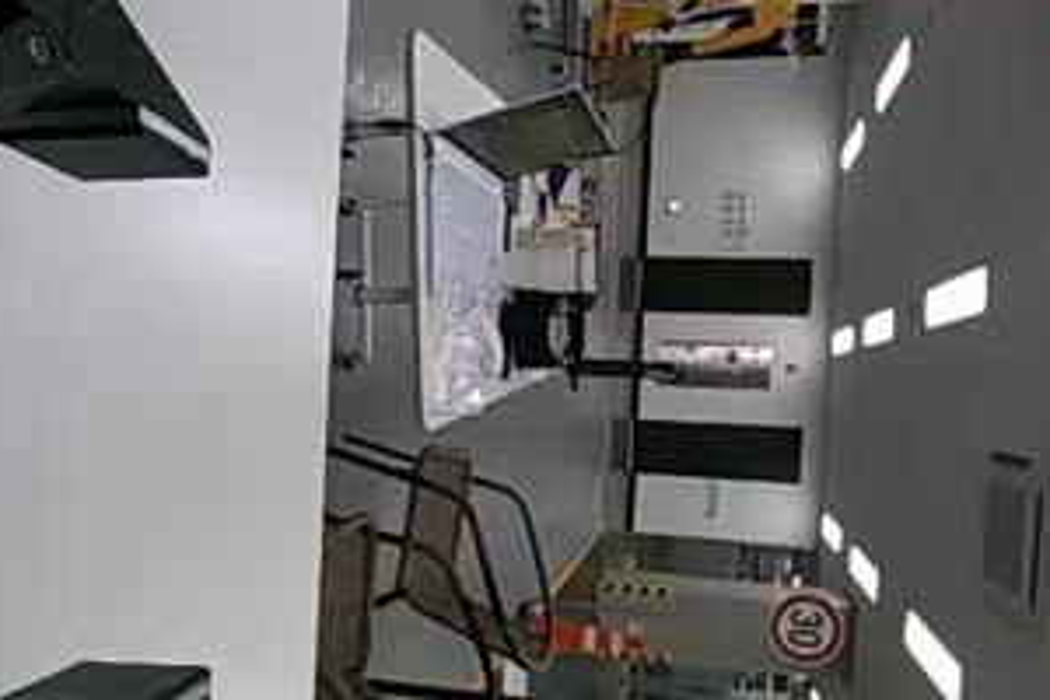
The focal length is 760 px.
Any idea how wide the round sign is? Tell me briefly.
Maybe 0.44 m.

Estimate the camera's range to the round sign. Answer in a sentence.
The round sign sits about 4.65 m away.

